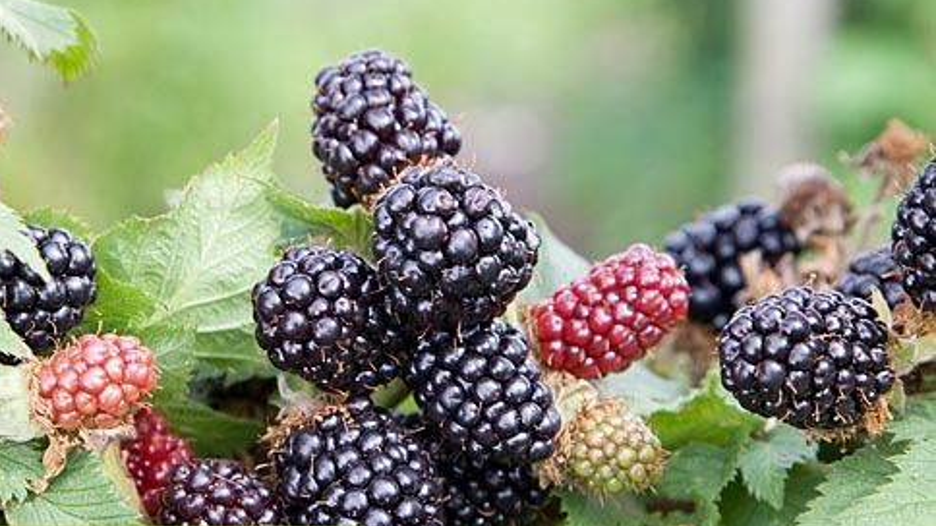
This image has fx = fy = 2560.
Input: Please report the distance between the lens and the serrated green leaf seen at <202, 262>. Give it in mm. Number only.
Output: 357
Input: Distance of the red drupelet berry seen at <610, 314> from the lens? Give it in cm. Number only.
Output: 34.7
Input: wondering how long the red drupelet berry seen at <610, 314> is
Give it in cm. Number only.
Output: 2.2
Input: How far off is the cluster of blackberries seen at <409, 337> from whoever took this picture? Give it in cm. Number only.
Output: 34.2
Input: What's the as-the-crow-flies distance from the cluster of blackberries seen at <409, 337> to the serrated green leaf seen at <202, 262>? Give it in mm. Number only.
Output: 34
